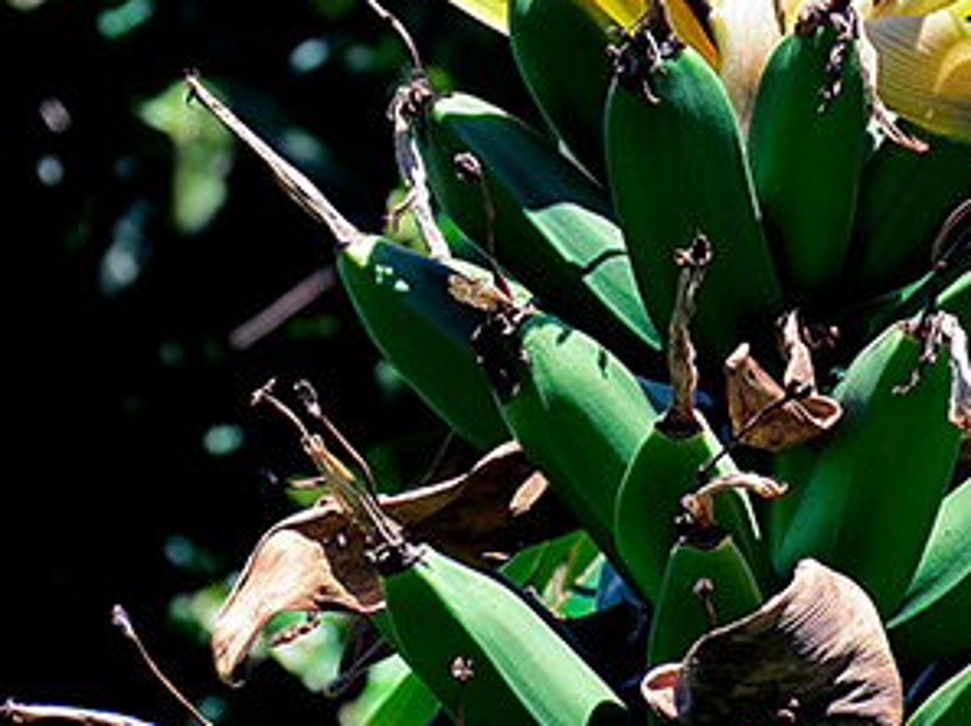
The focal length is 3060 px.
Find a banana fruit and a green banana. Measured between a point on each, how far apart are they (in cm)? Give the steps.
Banana fruit: pixel (691, 201), depth ≈ 77.4 cm
Green banana: pixel (400, 295), depth ≈ 80.5 cm
Difference across the image ≈ 8.1 cm
Depth difference = 80.5 - 77.4 = 3.1 cm
Straight-line distance = √(difference across the image² + depth difference²) = √(8.1² + 3.1²) = 8.7 cm
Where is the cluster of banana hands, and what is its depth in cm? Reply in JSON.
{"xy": [717, 426], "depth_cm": 78.8}
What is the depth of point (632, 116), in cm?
77.0
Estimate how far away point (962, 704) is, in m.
0.735
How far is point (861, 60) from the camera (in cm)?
77.5
